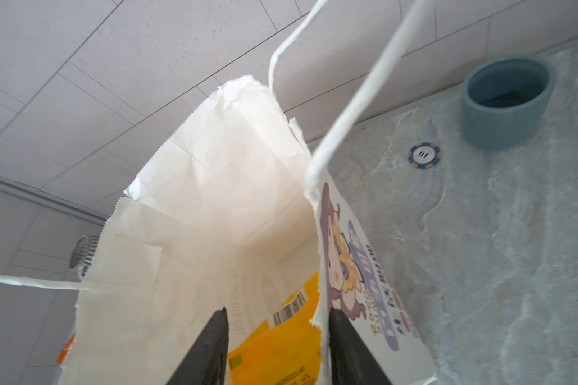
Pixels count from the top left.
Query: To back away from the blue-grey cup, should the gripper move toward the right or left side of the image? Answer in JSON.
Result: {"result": "left"}
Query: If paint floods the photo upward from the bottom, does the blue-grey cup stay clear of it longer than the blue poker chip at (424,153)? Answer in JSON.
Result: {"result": "yes"}
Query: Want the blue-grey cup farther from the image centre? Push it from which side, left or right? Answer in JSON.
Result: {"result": "left"}
